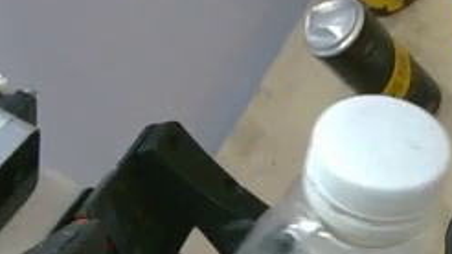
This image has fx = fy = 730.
How far apart, point to point, are the white cap located at (x=379, y=153) and the dark can located at (x=346, y=35)? No need to be exact. Tell me briefly.
Around 36 cm, point to point.

Does the white cap located at (x=379, y=153) have a width larger than 2 cm?
Yes.

camera to the dark can distance pls
No need to be exact. Tell me briefly.
About 56 cm.

Range to the white cap located at (x=379, y=153)? No need to be exact. Tell me briefly.
Depth: 20 cm.

